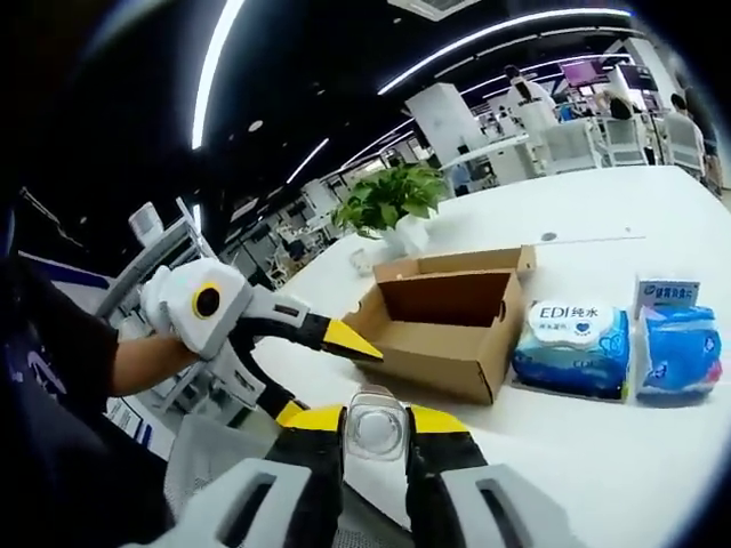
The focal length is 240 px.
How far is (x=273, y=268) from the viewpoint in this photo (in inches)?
206.07

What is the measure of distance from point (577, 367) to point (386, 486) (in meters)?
0.256

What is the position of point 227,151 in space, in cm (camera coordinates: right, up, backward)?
(-223.1, 215.6, -263.7)

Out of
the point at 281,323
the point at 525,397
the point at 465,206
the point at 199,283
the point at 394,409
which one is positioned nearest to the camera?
the point at 394,409

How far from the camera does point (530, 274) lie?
39.1 centimetres

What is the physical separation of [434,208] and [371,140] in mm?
5460

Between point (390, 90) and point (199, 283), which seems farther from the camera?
point (390, 90)

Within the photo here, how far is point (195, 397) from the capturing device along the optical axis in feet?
5.891

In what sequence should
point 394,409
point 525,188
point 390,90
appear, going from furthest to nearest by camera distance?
1. point 390,90
2. point 525,188
3. point 394,409

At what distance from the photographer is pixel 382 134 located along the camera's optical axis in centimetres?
491.6

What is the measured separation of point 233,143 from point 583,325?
399.6 centimetres

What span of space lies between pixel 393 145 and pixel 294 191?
2733 millimetres

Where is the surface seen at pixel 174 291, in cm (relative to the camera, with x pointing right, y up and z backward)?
(-14.7, 0.2, -13.0)

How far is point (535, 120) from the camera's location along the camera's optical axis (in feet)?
4.957

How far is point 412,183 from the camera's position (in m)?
0.682

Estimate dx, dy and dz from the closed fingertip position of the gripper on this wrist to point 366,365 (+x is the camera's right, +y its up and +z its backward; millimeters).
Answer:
(-30, -73, -292)

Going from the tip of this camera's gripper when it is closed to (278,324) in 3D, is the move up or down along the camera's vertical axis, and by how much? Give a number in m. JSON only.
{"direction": "up", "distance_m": 0.031}

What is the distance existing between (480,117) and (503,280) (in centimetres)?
626.1

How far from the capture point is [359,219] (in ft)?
2.422

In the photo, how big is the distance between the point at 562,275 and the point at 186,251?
3.535 meters

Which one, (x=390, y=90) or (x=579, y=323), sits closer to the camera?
(x=579, y=323)

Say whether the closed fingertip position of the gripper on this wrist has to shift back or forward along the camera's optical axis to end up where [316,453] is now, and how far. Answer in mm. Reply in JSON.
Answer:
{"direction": "back", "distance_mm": 67}

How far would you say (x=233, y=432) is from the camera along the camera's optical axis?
0.256m

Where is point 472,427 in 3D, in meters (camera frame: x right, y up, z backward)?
(0.114, -0.158, -0.239)

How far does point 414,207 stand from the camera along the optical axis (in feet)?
2.187

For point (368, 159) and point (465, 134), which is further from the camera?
point (368, 159)

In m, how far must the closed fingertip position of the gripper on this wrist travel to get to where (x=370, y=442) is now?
0.039
